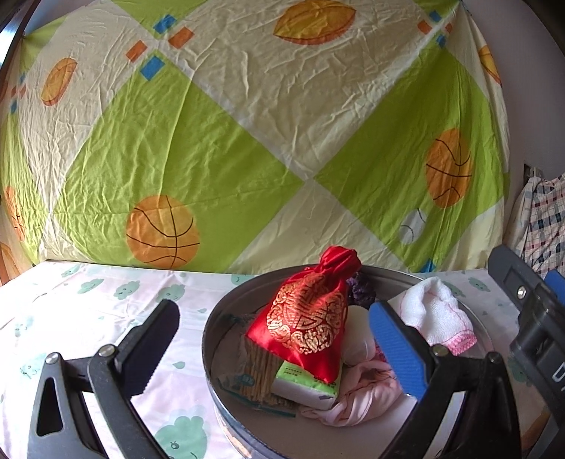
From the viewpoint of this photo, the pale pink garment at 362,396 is 0.138 m away.
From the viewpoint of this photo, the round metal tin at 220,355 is 0.186 m away.
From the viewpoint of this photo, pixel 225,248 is 0.386 m away.
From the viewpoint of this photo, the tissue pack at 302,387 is 0.138 m away.
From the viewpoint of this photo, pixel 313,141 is 0.326 m away.
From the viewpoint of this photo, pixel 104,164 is 0.303 m away.
